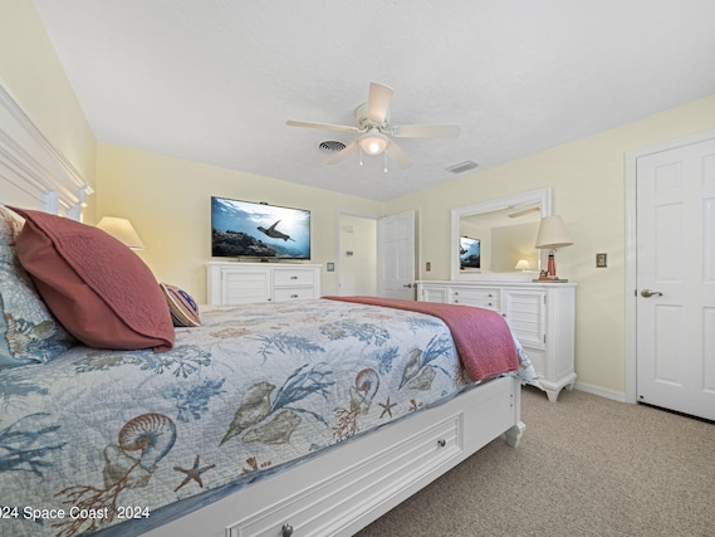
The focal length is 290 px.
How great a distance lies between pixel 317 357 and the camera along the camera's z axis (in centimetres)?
94

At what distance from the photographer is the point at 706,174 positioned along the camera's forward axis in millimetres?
1879

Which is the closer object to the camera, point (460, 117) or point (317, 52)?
point (317, 52)

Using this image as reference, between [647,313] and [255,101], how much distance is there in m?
3.43

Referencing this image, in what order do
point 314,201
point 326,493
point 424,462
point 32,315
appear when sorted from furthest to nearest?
point 314,201
point 424,462
point 326,493
point 32,315

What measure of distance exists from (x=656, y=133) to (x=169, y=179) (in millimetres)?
4493

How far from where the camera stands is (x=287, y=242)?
383 cm

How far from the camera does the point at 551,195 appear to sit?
271 centimetres

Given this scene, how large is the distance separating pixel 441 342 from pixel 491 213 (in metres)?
2.51

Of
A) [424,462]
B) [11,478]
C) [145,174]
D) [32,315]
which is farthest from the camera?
[145,174]

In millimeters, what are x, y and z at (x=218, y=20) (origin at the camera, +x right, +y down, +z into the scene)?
(-696, -1254, 1495)

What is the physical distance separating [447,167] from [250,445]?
10.7 feet

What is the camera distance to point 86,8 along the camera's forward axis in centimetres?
147

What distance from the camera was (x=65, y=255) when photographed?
759 millimetres

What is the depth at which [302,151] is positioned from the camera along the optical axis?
2949 millimetres

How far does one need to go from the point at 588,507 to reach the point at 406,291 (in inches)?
126

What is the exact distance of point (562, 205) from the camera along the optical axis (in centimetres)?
264

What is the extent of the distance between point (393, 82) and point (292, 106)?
787mm

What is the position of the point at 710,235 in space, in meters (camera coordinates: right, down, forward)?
(2.50, -0.23, 1.86)

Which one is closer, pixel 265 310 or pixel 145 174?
pixel 265 310

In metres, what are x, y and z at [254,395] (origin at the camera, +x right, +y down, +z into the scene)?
(-0.28, 0.35, 0.80)

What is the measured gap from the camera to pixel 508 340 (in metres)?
1.50

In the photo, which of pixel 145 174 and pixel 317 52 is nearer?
pixel 317 52
